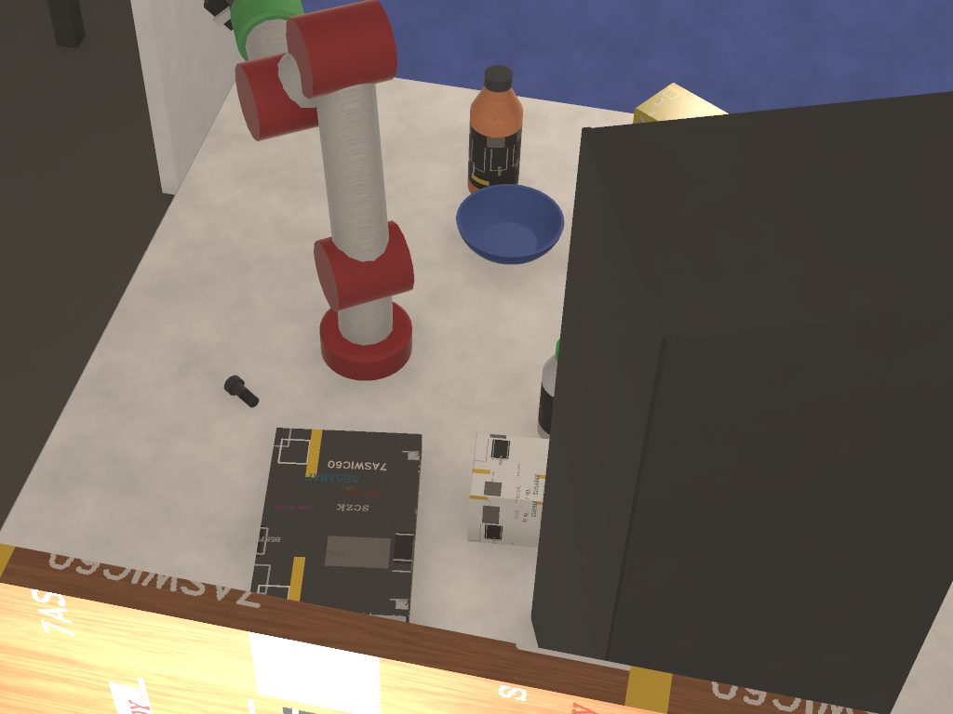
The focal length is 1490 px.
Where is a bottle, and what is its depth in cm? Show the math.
Location: (495, 132)
Edge pixels: (493, 184), (498, 65)
Apparent span = sqrt((498 - 493)^2 + (184 - 65)^2) = 119 px
Real span: about 13.4 cm
Distance = focal length * real span / apparent span = 1490 * 13.4 / 119 = 167.8 cm
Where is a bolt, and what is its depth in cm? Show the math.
Location: (240, 390)
Edge pixels: (228, 379), (255, 406)
Apparent span = sqrt((255 - 228)^2 + (406 - 379)^2) = 38 px
Real span: about 3.9 cm
Distance = focal length * real span / apparent span = 1490 * 3.9 / 38 = 152.9 cm
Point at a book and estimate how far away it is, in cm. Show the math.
Location: (341, 521)
Edge pixels: (262, 517), (415, 528)
Apparent span = sqrt((415 - 262)^2 + (528 - 517)^2) = 153 px
Real span: about 13.7 cm
Distance = focal length * real span / apparent span = 1490 * 13.7 / 153 = 133.4 cm
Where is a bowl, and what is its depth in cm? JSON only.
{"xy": [510, 223], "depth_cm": 162.6}
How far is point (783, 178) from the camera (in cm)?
86.9
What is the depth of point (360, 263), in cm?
137.7
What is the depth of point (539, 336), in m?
1.519
